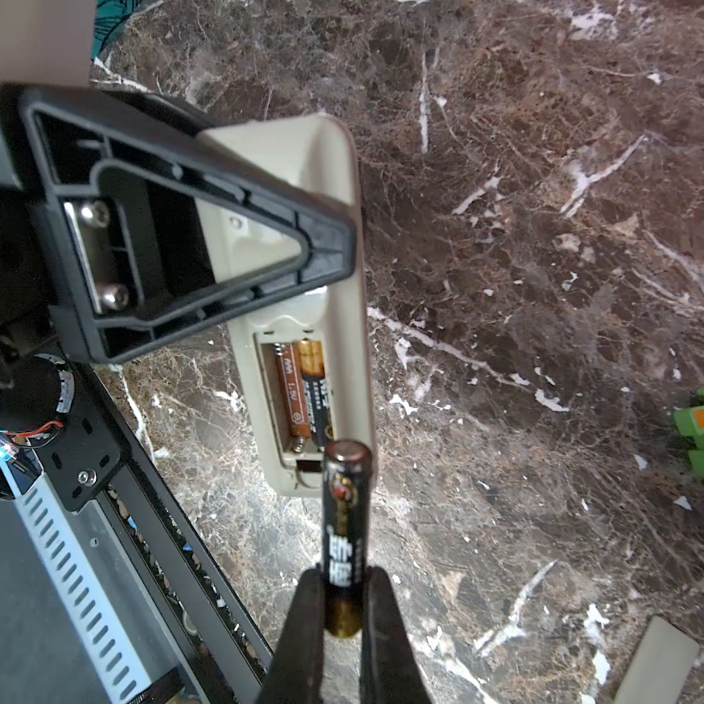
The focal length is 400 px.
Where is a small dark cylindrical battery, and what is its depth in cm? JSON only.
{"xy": [349, 473], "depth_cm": 7.8}
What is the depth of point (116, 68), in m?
0.422
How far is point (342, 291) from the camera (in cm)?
12.3
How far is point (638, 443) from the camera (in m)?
0.238
